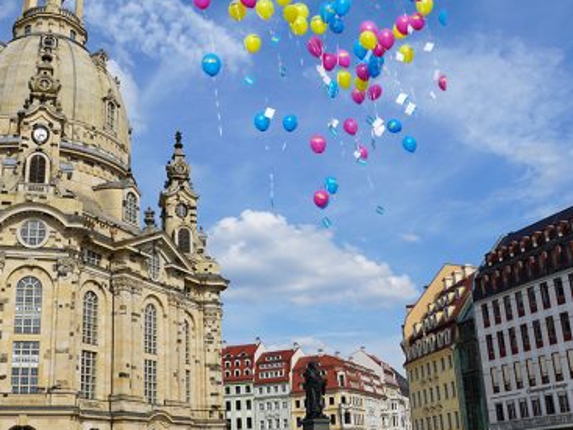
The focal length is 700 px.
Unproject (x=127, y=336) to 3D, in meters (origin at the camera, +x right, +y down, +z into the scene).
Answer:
(-12.30, 9.38, 53.92)

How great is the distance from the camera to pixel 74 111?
65113 millimetres

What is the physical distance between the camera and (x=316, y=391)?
3722cm

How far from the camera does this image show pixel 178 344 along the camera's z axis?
61.9m

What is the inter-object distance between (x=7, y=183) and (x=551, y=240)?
4488 centimetres

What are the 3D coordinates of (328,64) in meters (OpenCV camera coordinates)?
(1.43, -5.10, 23.79)

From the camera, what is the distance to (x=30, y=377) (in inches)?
1870

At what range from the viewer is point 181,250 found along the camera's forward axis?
230 feet

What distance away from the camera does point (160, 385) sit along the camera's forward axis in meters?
57.5

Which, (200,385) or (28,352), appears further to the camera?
(200,385)

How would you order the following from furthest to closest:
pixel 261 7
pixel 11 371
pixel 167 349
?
1. pixel 167 349
2. pixel 11 371
3. pixel 261 7

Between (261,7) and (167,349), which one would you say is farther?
(167,349)

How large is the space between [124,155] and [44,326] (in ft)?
83.4

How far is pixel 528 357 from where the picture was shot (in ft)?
199

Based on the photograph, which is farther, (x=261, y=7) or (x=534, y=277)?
(x=534, y=277)

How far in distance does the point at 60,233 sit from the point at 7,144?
1535cm

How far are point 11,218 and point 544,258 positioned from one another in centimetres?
4303

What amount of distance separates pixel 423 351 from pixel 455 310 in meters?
8.70

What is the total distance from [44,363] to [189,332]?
19.4 metres

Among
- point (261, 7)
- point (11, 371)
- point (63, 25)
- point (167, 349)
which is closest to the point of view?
point (261, 7)

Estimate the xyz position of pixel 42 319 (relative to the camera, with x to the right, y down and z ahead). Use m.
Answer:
(-17.03, 7.30, 48.65)

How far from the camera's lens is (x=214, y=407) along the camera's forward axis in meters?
65.4

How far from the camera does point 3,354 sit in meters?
46.9
